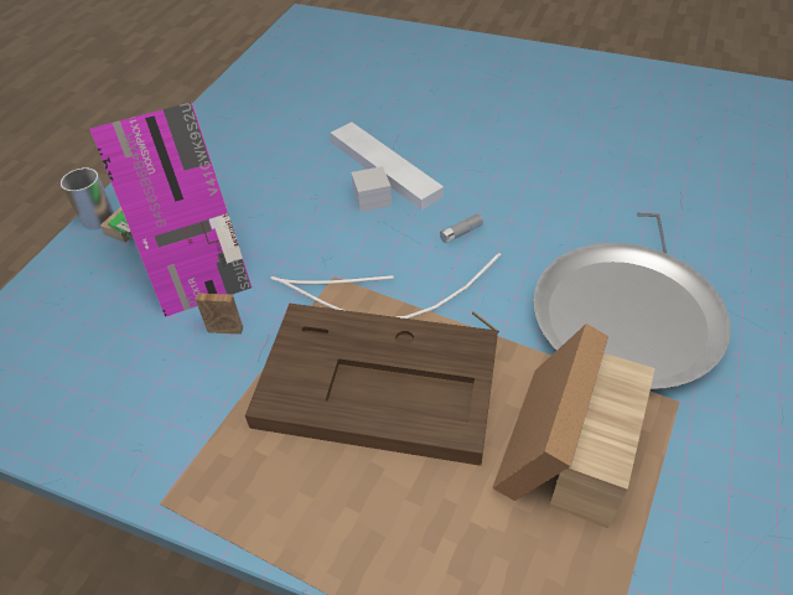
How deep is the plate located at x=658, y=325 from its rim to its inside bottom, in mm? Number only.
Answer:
12
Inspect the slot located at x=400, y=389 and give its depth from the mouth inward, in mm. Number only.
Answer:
9
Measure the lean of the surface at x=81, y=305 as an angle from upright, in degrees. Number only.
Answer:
90
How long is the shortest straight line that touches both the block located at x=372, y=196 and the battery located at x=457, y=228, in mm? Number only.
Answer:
78
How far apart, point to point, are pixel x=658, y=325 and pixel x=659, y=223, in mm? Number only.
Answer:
151
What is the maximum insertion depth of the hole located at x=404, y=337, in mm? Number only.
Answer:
5
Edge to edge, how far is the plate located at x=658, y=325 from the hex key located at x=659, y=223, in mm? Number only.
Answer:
18
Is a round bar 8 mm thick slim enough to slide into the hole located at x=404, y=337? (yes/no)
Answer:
yes
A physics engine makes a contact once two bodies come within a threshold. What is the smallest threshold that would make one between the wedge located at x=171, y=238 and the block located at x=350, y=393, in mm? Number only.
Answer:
63
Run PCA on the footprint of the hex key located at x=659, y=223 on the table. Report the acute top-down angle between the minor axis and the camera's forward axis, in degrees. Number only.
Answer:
83
